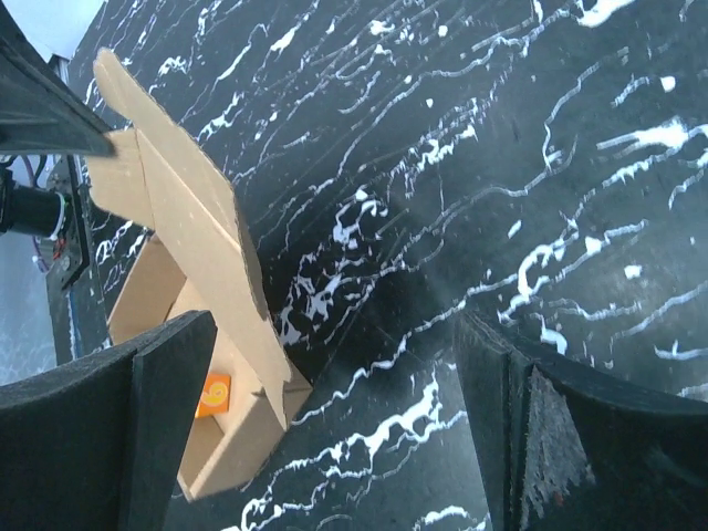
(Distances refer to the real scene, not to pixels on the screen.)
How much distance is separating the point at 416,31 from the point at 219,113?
0.210 meters

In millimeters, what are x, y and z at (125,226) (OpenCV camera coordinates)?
(-260, -49, 490)

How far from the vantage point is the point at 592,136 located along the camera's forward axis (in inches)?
8.61

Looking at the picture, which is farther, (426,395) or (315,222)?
(315,222)

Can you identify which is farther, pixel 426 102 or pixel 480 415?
pixel 426 102

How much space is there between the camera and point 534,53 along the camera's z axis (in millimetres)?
242

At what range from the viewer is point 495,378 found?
0.361ft

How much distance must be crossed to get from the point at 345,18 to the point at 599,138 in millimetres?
216

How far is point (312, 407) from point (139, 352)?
0.210 m

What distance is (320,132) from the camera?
1.085 feet

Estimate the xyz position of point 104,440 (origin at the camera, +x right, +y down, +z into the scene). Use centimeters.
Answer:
(-5.0, 3.4, 8.6)

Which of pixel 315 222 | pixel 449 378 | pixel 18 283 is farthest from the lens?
pixel 18 283

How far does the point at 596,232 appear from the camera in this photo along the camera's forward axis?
21.1cm

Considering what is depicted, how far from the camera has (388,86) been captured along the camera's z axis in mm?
299

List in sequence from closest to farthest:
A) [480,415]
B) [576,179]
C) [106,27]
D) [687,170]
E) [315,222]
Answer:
[480,415]
[687,170]
[576,179]
[315,222]
[106,27]

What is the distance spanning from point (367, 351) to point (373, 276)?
1.91 inches

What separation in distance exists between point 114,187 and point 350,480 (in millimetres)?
266

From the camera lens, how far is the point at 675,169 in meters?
0.196

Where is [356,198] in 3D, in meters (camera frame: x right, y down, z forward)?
(0.001, -0.049, 0.301)

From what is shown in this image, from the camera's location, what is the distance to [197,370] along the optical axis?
137 mm

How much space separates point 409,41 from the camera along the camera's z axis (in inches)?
11.57

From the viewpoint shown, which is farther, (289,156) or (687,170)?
(289,156)

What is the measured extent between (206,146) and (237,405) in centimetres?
24.4
